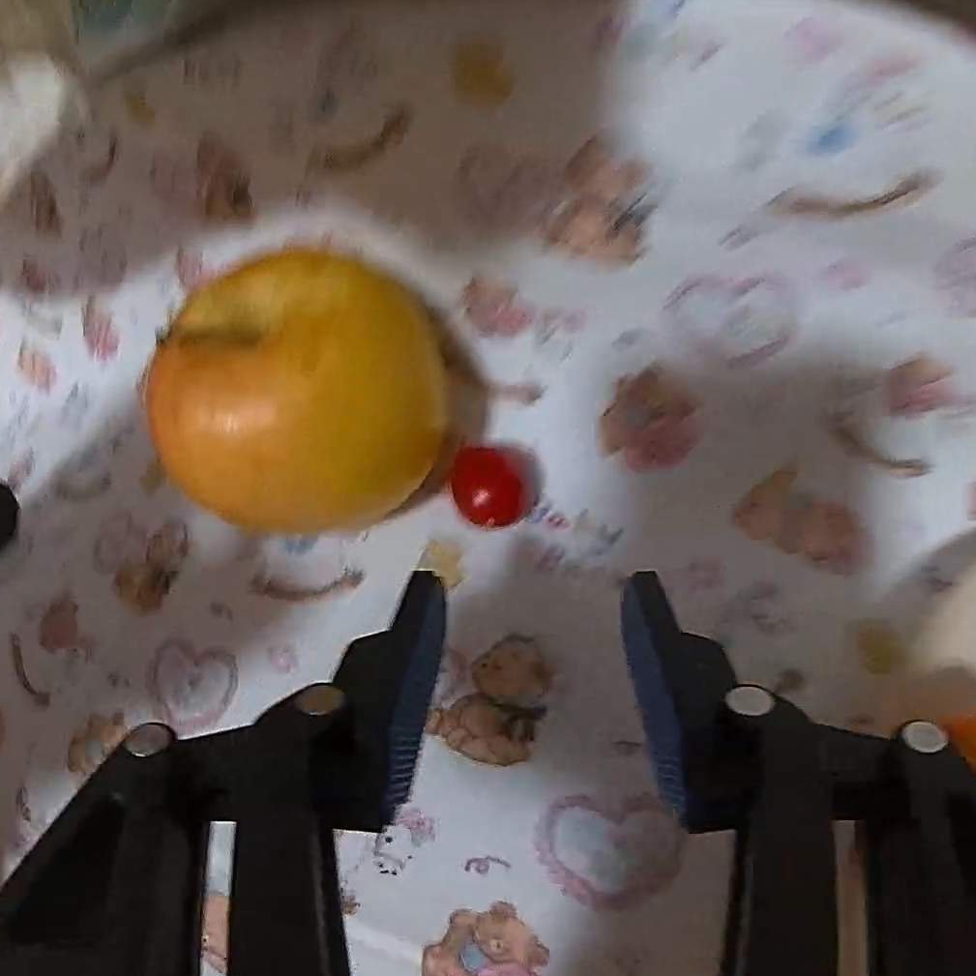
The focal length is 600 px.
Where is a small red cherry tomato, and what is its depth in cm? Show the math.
Pixel: (488, 484)
Opposite edges: (488, 447), (488, 527)
Apparent span = 527 - 447 = 80 px
Actual span ≈ 2.4 cm
Depth = focal length * actual span / apparent span = 600 * 2.4 / 80 = 18.0 cm
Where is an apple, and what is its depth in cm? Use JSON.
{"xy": [298, 387], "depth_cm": 13.4}
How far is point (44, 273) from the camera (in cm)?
22.6
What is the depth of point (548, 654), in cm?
15.6
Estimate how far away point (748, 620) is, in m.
0.16
